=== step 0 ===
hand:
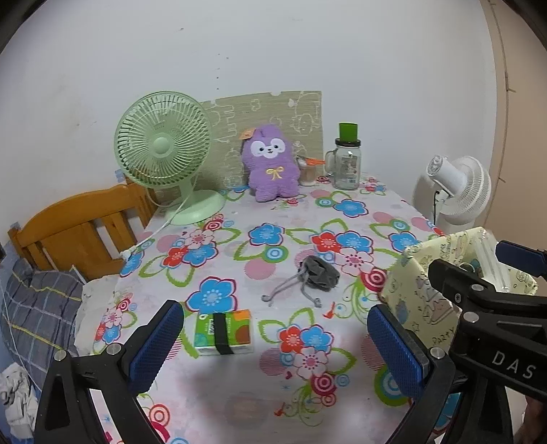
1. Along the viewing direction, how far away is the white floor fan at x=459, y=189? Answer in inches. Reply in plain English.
It's roughly 24.1 in from the lens.
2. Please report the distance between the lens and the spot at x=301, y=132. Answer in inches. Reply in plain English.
It's roughly 25.7 in from the lens.
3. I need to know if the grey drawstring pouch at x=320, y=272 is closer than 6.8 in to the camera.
no
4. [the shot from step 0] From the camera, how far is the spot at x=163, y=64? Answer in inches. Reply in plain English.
Estimated at 18.5 in.
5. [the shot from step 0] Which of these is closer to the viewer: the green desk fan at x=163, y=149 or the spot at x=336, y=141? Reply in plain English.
The green desk fan at x=163, y=149 sits closer.
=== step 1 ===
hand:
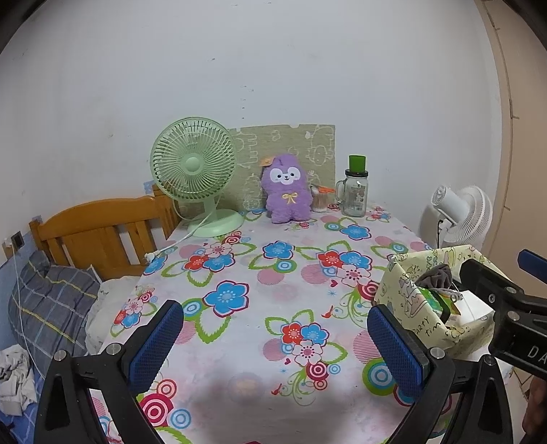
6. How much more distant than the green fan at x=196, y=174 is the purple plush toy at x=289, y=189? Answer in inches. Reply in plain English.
5.8 in, approximately.
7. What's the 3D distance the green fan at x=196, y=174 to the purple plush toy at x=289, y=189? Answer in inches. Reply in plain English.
~10.7 in
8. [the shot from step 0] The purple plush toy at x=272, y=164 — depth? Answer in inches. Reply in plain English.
22.2 in from the camera.
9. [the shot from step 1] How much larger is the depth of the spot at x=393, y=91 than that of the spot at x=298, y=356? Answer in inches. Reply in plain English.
Approximately 15.4 in.
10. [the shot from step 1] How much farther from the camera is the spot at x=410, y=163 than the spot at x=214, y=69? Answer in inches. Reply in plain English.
About 6.6 in.
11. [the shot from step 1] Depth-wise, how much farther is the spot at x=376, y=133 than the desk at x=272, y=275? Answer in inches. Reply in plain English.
I'd say 11.1 in.
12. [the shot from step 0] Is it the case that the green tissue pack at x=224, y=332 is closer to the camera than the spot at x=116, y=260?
yes
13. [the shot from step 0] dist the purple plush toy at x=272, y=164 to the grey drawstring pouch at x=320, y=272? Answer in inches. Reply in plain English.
Straight line: 14.0 in.
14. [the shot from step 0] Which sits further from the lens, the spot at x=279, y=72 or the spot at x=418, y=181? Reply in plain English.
The more distant is the spot at x=418, y=181.
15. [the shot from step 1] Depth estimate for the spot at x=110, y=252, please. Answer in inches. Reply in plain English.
Around 29.9 in.
